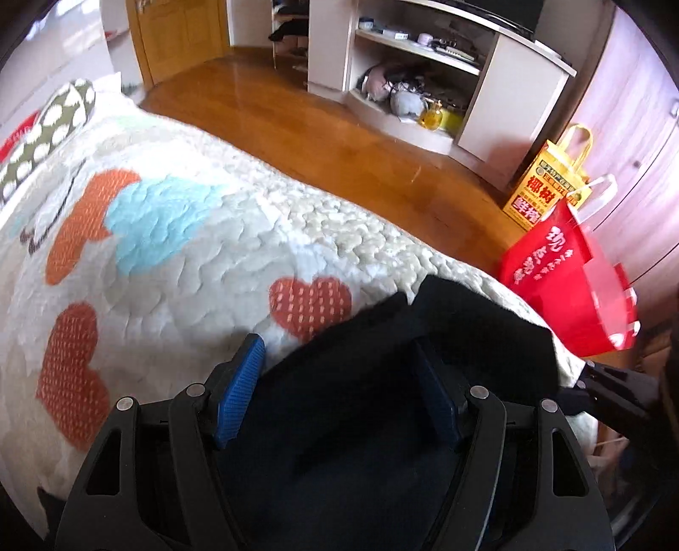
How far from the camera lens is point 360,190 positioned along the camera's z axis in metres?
0.880

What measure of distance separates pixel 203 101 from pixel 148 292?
173.3 centimetres

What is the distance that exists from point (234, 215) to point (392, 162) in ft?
3.160

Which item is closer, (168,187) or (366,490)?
(366,490)

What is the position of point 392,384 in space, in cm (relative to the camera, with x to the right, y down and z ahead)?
(2.4, 4.6, 10.5)

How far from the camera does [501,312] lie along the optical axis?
0.117 m

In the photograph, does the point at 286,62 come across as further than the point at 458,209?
Yes

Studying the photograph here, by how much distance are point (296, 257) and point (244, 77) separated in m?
2.032

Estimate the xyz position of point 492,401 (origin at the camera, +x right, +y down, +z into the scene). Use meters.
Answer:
(0.049, 0.039, 0.065)

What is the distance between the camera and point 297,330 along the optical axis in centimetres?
12.2

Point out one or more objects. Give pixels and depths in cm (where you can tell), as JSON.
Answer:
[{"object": "red bag", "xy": [568, 284]}, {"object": "pants", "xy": [425, 339], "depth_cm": 10.7}]

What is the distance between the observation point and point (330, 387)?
0.335ft

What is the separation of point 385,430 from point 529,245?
699 millimetres

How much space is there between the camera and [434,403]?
8.0 centimetres

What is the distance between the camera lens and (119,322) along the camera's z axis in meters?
0.108

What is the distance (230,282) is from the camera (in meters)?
0.130

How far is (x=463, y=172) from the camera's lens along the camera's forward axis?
100.2 centimetres

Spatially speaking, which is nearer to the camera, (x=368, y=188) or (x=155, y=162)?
(x=155, y=162)
